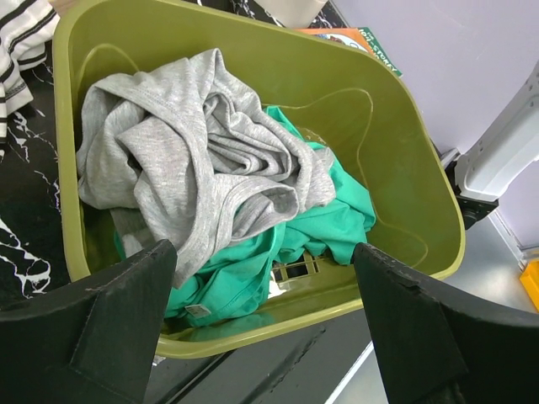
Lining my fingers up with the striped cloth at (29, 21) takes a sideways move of 238 millimetres left.
